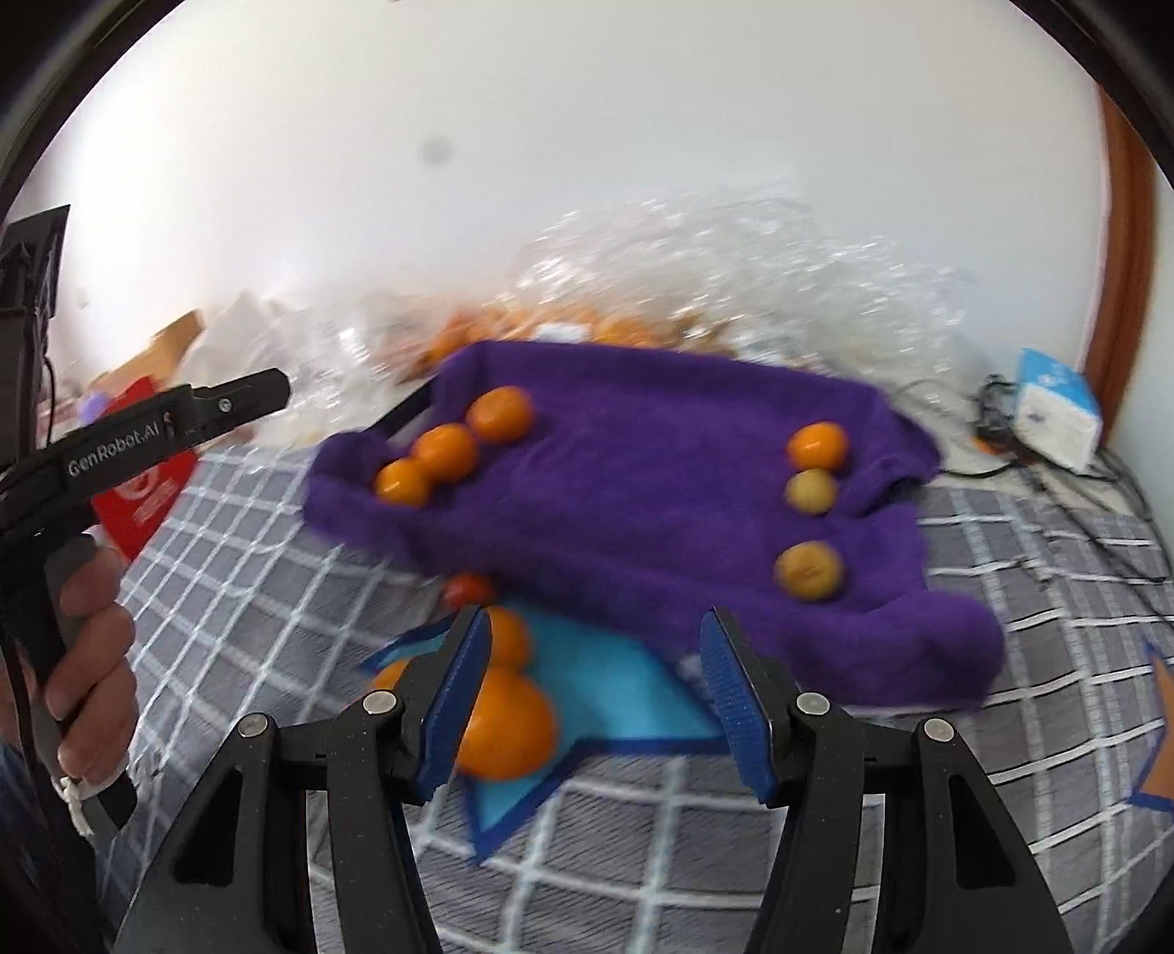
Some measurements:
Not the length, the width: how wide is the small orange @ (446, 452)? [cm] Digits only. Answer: 3.7
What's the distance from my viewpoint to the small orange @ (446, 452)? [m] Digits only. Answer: 0.258
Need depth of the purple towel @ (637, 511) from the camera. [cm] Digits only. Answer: 23.8
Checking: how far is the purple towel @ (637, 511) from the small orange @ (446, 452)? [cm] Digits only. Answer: 11.8
